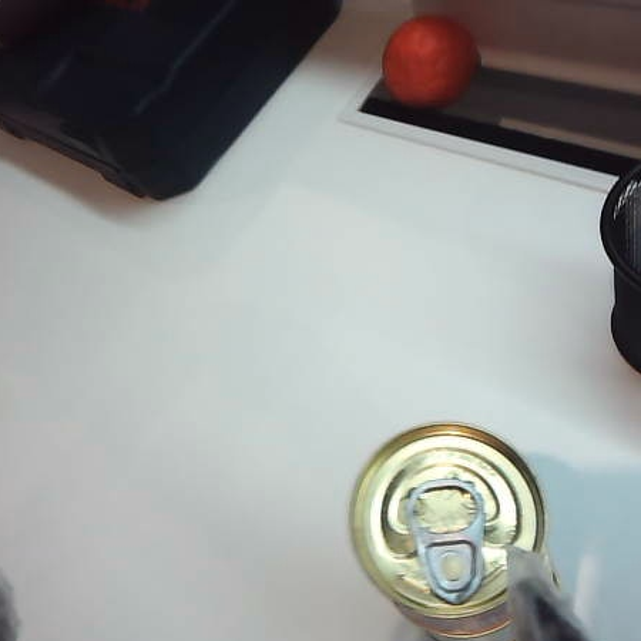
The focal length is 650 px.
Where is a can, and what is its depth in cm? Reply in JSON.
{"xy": [445, 497], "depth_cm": 18.7}
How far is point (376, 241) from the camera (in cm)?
47.7
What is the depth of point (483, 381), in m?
0.392
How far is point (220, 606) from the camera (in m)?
0.389
